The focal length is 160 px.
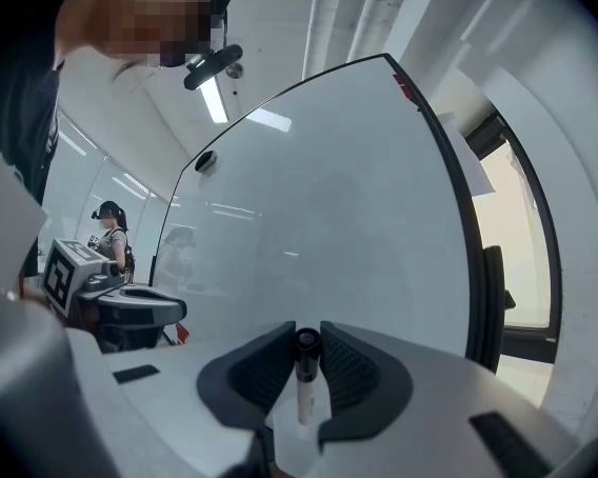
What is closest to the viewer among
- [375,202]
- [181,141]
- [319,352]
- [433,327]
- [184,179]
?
[319,352]

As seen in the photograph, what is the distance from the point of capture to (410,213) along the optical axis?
16.3 cm

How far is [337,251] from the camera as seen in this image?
202 millimetres

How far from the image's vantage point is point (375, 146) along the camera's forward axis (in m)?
0.21

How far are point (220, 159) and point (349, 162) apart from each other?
0.50m

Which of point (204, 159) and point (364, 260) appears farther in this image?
point (204, 159)

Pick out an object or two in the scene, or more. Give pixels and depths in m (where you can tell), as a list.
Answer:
- whiteboard [326, 207]: 0.227 m
- white marker [305, 387]

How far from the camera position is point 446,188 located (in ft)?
0.47

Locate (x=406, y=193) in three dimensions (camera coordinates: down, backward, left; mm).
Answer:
(-58, -170, -134)

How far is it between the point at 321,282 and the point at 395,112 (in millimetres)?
308

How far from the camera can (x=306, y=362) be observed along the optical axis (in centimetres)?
9.5

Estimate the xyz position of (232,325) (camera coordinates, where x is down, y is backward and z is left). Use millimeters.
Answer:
(167, -271, 131)

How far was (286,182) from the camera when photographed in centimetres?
28.8

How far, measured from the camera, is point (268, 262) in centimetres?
25.9

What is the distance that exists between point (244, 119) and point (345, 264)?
0.67m

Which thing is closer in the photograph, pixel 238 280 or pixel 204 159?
pixel 238 280

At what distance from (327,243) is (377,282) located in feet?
0.27

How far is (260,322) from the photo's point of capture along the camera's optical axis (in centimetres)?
23.7
